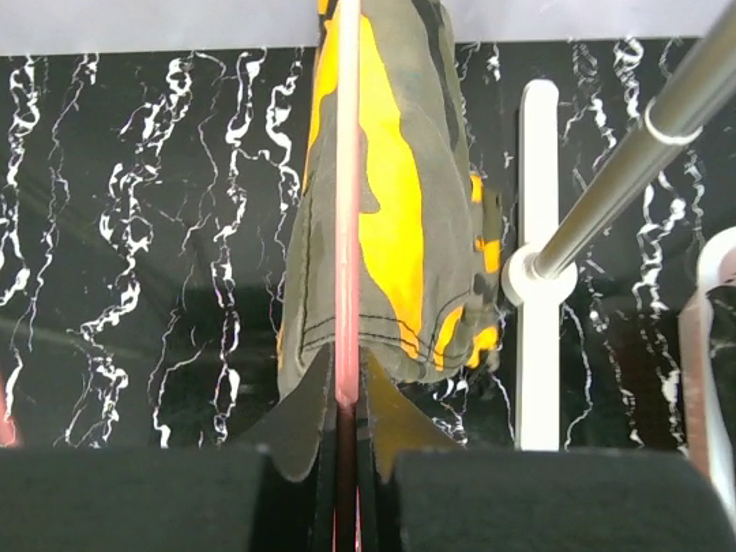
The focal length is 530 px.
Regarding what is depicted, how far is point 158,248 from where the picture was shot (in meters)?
0.488

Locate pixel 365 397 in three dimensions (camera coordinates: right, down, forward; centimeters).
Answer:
(0.0, 2.4, 10.3)

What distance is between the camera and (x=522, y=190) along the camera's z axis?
482 mm

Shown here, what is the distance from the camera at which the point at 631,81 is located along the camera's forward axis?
52.6 centimetres

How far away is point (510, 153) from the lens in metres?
0.507

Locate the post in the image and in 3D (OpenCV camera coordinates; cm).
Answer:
(644, 164), at (12.8, -5.2, 24.8)

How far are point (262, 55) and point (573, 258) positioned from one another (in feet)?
1.211

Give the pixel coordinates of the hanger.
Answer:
[348, 164]

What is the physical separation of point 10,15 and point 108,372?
13.84 inches

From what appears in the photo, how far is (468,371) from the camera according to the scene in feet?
1.481

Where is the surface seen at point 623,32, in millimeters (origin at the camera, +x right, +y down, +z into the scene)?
(254, -242, 533)

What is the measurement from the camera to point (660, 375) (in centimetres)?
44.8

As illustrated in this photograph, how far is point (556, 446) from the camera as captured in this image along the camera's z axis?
0.415 m

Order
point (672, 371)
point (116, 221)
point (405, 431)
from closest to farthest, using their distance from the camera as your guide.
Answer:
point (405, 431), point (672, 371), point (116, 221)

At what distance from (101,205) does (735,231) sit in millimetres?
527

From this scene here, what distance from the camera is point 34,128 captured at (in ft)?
1.722

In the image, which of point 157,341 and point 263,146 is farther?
point 263,146

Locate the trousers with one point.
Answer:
(391, 232)

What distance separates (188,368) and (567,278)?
33.1cm

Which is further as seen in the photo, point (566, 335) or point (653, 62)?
point (653, 62)
